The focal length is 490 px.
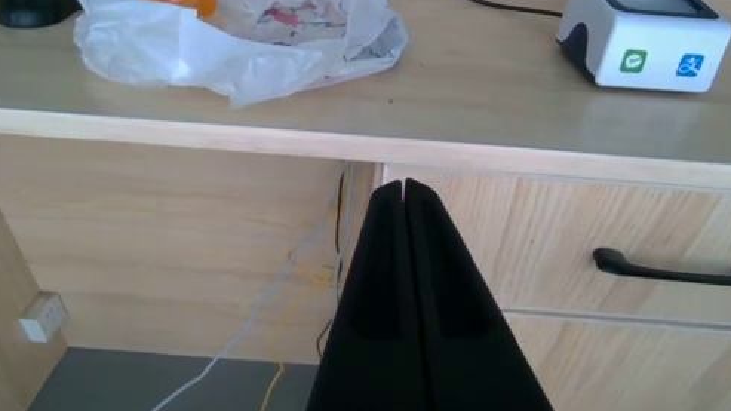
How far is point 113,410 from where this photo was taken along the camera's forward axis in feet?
3.48

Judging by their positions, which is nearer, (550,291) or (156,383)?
(550,291)

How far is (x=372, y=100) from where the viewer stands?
1.112ft

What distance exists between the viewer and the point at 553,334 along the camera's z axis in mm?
405

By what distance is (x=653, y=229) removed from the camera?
0.33m

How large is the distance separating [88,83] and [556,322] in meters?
0.40

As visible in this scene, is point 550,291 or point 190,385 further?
point 190,385

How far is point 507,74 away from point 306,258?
65.9 centimetres

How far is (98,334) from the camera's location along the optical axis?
113.9cm

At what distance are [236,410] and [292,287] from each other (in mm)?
330

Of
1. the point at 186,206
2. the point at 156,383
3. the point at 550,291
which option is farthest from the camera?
the point at 156,383

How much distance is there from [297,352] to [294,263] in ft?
0.99

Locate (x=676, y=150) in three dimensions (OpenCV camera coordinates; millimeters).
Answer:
(199, -35, 310)

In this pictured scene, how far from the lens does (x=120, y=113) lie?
0.31m

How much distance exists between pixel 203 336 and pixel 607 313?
3.166 ft

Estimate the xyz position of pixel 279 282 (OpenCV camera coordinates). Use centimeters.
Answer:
(-18.4, 16.4, 100.7)

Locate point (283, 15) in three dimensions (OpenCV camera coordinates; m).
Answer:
(-0.079, -0.178, 0.460)

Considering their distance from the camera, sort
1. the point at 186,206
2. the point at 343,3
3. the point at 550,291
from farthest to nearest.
the point at 186,206 > the point at 343,3 > the point at 550,291

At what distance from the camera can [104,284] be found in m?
1.03

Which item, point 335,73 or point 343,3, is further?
point 343,3

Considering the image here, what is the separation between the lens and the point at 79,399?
1069 millimetres

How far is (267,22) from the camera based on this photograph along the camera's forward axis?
45.5 cm

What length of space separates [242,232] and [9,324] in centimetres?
51.7
